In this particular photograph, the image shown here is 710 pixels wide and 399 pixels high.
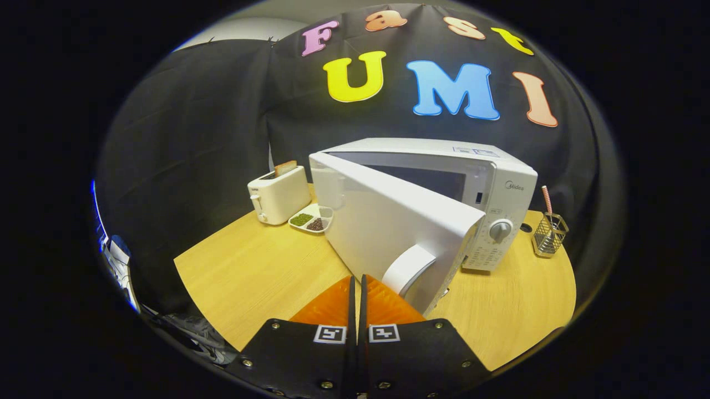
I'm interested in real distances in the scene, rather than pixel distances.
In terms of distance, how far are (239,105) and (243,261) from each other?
952mm

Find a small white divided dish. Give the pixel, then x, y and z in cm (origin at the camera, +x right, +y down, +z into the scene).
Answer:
(311, 219), at (-15.1, 4.7, 55.6)

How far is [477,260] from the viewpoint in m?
0.278

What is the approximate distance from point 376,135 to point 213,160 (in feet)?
2.719

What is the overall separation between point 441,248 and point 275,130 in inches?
44.28

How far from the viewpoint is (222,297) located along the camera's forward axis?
260mm

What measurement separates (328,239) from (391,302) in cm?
32.2

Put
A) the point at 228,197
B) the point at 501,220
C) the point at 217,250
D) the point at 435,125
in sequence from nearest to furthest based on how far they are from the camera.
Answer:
the point at 501,220, the point at 217,250, the point at 435,125, the point at 228,197

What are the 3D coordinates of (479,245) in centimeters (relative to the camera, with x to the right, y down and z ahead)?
(21.1, 7.9, 26.3)

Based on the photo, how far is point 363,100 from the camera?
0.661m

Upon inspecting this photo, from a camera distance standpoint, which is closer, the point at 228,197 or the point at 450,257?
the point at 450,257

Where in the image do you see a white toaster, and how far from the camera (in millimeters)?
(279, 194), 529 millimeters

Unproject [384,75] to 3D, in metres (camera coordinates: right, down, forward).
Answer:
(0.105, -0.629, 0.558)

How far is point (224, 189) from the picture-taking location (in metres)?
0.786

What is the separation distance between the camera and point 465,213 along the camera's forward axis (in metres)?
0.108

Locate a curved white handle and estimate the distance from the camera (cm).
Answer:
(407,268), 12.1 cm

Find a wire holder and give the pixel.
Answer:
[549, 236]

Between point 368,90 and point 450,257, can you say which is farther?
point 368,90

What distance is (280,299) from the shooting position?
0.281 meters

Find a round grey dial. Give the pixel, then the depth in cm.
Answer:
(501, 229), 22.1 cm

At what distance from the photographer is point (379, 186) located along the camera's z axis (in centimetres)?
16.5

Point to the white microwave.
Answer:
(446, 190)

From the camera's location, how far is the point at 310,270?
0.358 metres
